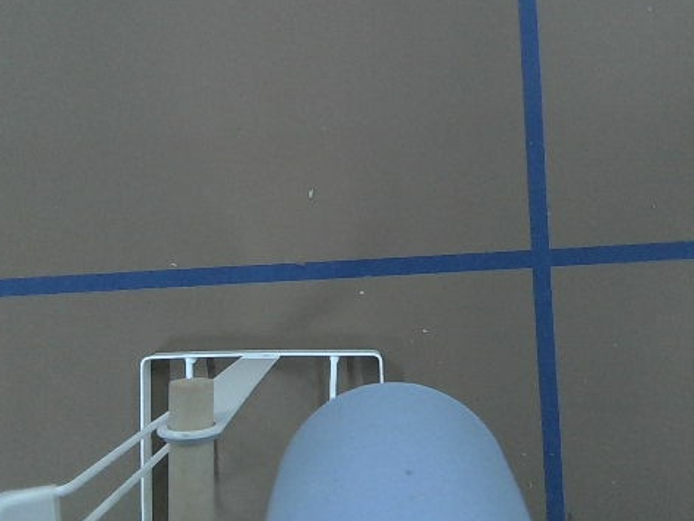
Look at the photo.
Work out how far the spot at pixel x=16, y=356 is from the camera's viewpoint.

38.7 cm.

i need the depth for the spot at pixel x=334, y=445

15.5 cm.

Distance from camera to the spot at pixel x=441, y=152: does it exceed 80 cm? True or false?

False.

Tell me how far into the scene the spot at pixel x=196, y=485 sits, measured from the camera.

20.6 cm.

I want the depth gap: how far behind the spot at pixel x=407, y=492 is the spot at pixel x=598, y=452?

24.1 cm.

i need the depth for the spot at pixel x=259, y=466

38.0 cm.

Judging from the image, how far is the spot at pixel x=407, y=492 from the spot at pixel x=16, y=356?

32.2 cm.

